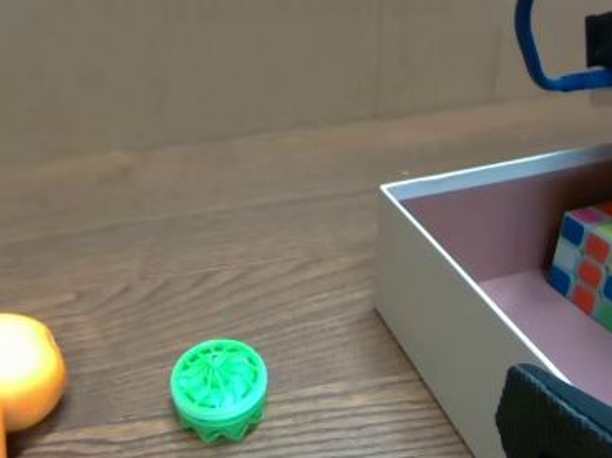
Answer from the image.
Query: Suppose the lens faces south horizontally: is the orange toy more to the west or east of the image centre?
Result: East
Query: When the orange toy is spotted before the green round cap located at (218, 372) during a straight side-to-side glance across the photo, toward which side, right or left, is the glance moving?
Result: Right
